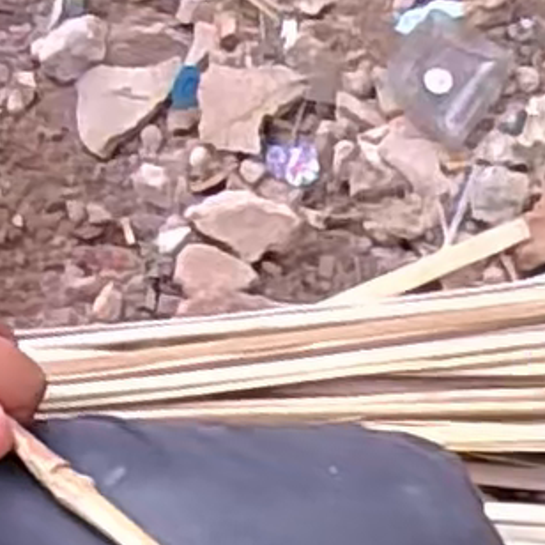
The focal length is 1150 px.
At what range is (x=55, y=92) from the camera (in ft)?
3.61

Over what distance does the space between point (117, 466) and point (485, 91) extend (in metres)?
0.70

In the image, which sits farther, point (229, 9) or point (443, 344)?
point (229, 9)

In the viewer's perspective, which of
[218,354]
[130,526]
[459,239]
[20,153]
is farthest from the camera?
[20,153]

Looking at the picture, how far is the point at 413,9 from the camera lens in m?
1.08

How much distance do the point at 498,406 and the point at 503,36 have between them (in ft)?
1.27

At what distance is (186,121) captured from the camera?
1060 mm

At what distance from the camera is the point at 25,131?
108.3 centimetres

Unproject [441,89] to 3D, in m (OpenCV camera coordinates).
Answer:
(0.150, -0.163, 1.035)

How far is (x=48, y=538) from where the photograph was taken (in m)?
0.41

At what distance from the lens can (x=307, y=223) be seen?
1.01 metres

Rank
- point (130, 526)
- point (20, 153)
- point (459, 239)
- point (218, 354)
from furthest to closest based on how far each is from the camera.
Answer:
point (20, 153) > point (459, 239) > point (218, 354) > point (130, 526)

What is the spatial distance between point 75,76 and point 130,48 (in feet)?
0.24

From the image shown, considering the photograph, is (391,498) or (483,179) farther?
(483,179)

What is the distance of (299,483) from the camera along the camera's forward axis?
42.2 centimetres

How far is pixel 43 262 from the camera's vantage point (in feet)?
3.27

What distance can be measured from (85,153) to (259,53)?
18.5 cm

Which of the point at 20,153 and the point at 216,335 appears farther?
the point at 20,153

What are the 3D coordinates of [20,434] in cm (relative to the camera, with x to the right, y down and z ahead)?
(-9.6, 6.2, 43.3)

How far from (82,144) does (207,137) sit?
12.6 cm

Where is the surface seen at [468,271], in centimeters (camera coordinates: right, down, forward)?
(15.6, -0.1, 93.5)

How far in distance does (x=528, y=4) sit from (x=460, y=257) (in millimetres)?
285

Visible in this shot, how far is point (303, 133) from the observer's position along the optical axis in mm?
1024
